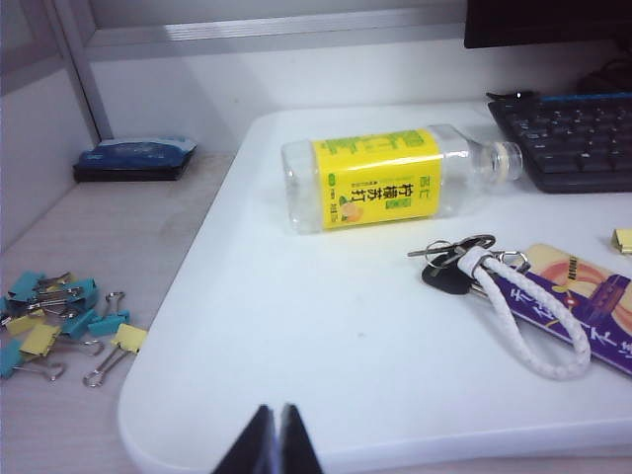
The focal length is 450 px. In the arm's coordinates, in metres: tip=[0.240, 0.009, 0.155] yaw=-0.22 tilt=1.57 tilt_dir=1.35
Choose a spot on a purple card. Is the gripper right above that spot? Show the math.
Purple card: at (583, 306)
Spot straight below the gripper: below the picture
Offset right in the picture ≈ 0.141 m
Offset up in the picture ≈ 0.127 m
Picture right, in the arm's axes = (cos(yaw), sin(yaw)) = (cos(-0.22), sin(-0.22)) = (0.976, -0.218)
Picture up, in the arm's axes = (-sin(yaw), cos(yaw)) = (0.218, 0.976)
Move = offset right × picture right + offset up × picture up = 0.141 × (0.976, -0.218) + 0.127 × (0.218, 0.976) = (0.165, 0.093) m
Target = tip + move = (0.240, 0.009) + (0.165, 0.093) = (0.405, 0.102) m
Length of the move = √(0.165² + 0.093²) = 0.189 m
Lined up (within 0.02 m)? 0.189 ≥ 0.02, so no
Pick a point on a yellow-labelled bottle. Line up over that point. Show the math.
Yellow-labelled bottle: at (381, 178)
Spot straight below the gripper: below the picture
Offset right in the picture ≈ 0.044 m
Offset up in the picture ≈ 0.221 m
Picture right, in the arm's axes = (cos(yaw), sin(yaw)) = (cos(-0.22), sin(-0.22)) = (0.976, -0.218)
Picture up, in the arm's axes = (-sin(yaw), cos(yaw)) = (0.218, 0.976)
Move = offset right × picture right + offset up × picture up = 0.044 × (0.976, -0.218) + 0.221 × (0.218, 0.976) = (0.091, 0.206) m
Target = tip + move = (0.240, 0.009) + (0.091, 0.206) = (0.331, 0.215) m
Length of the move = √(0.091² + 0.206²) = 0.225 m
Lined up already (within 0.02 m)? 0.225 ≥ 0.02, so no
